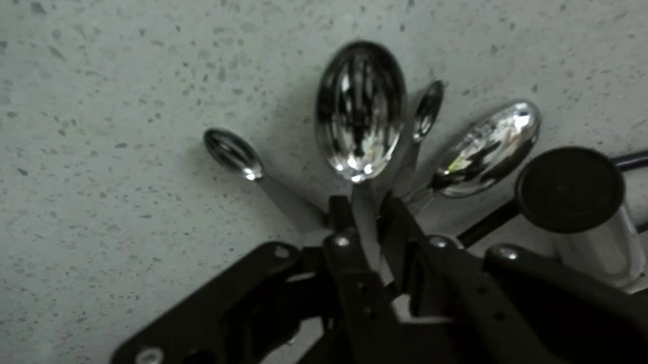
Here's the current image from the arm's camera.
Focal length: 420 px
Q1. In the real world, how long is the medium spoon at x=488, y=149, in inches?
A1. I make the medium spoon at x=488, y=149 about 1.8 inches.

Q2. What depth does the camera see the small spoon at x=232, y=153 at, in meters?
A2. Approximately 0.144 meters.

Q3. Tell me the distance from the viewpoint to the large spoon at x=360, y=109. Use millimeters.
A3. It's 135 millimeters away.

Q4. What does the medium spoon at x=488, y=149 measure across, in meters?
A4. 0.023 meters, roughly.

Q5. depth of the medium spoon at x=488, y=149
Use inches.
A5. About 6.0 inches.

